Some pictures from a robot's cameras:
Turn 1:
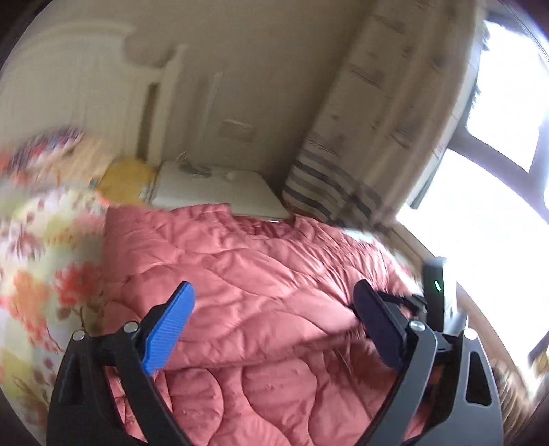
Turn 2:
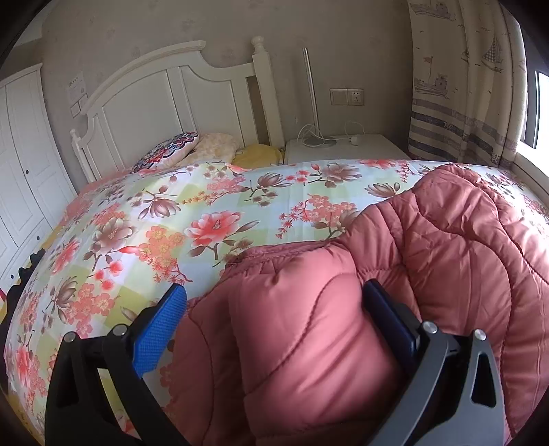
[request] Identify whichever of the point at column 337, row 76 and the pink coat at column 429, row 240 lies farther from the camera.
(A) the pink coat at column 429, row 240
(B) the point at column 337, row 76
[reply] B
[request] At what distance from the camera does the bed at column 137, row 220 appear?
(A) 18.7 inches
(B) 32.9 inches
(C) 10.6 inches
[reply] C
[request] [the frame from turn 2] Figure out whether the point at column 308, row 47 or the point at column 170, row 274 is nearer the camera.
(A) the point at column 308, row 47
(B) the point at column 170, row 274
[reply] B
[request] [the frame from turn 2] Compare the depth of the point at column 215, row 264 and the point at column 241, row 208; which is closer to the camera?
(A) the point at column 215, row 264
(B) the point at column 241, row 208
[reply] A
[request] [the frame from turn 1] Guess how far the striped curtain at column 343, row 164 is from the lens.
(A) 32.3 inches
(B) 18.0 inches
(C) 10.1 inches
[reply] A
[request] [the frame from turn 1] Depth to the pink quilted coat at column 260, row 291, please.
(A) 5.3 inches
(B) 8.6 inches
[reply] B
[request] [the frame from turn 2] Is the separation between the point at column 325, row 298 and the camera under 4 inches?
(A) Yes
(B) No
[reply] A
